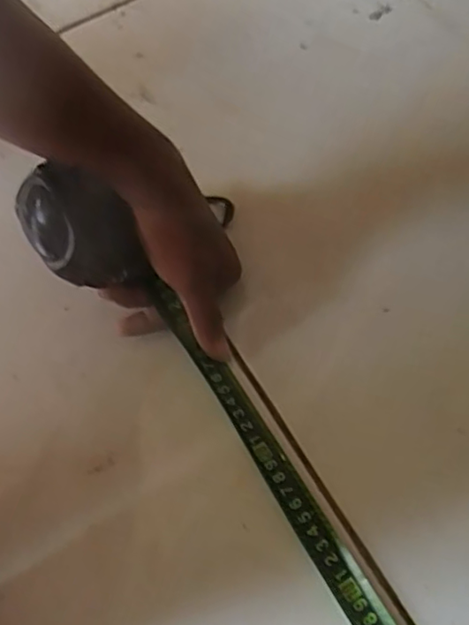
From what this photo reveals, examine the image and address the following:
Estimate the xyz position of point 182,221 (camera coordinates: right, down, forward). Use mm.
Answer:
(-30, -54, 379)

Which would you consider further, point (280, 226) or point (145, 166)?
point (280, 226)

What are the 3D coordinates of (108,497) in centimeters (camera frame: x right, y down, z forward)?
(-7.9, 12.0, 37.5)

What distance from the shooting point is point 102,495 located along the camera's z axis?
1.234ft

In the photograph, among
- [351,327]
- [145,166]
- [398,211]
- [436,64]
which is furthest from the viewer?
[436,64]

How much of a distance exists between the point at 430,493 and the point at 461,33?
42.8 centimetres

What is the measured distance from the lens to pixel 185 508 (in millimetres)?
364

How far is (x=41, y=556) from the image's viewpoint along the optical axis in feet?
1.183

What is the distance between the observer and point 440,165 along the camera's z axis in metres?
0.481

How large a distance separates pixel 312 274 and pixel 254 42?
265 mm

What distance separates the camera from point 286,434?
37.8 cm

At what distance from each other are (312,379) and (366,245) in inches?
4.60

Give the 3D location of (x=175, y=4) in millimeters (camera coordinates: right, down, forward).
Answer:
(-52, -289, 613)

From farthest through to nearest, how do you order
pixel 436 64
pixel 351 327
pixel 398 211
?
pixel 436 64
pixel 398 211
pixel 351 327

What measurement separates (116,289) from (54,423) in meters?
0.100

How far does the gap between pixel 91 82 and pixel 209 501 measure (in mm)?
251

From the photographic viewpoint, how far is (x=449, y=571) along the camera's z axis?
0.324 metres

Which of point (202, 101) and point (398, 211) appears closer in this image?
point (398, 211)

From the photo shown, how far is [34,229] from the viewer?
38.8 cm

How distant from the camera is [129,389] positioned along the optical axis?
40.5 cm

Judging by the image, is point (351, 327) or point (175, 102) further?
point (175, 102)

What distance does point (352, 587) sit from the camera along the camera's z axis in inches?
12.86

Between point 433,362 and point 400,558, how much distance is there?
133mm
